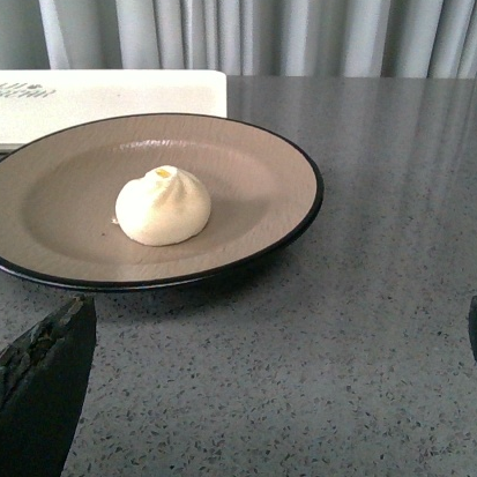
With 100 mm more along my pointing direction, would I still be short of the plate @ [38, 211]? Answer in JSON.
=> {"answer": true}
Should the jaws be shifted right to match up with the plate @ [38, 211]? Answer in JSON.
=> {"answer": false}
